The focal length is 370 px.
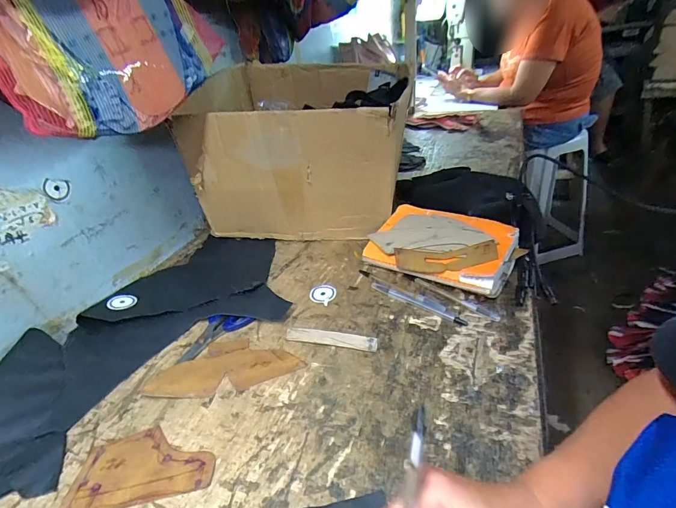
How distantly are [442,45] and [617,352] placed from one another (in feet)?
4.831

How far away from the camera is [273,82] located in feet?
2.777

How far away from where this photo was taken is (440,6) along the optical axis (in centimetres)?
149.6

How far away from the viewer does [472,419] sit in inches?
14.32

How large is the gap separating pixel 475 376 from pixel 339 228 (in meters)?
0.342

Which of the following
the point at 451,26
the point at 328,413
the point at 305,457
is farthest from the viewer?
the point at 451,26

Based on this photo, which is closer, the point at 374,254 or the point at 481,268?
the point at 481,268

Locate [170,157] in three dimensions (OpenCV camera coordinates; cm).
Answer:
(-30.9, -17.7, 68.0)

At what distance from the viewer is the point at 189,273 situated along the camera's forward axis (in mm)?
635

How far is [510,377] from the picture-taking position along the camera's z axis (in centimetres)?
39.8

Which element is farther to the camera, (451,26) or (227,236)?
(451,26)

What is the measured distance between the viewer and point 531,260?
0.544 m

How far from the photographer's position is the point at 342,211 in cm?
63.4

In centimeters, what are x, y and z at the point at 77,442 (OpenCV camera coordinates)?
(-27.9, 20.1, 39.5)

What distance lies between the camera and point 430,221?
597mm

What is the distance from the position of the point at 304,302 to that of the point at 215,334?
5.17 inches

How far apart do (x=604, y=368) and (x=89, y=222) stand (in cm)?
145.1

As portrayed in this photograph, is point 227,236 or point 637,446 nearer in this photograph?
point 637,446

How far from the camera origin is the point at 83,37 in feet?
1.224

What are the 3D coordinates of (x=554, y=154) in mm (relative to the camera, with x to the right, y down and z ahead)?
(852, -389, 1449)

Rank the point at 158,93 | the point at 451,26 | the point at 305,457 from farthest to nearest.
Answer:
the point at 451,26 > the point at 158,93 > the point at 305,457

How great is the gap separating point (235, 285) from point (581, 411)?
1110 mm

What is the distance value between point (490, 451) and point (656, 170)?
1.804 metres
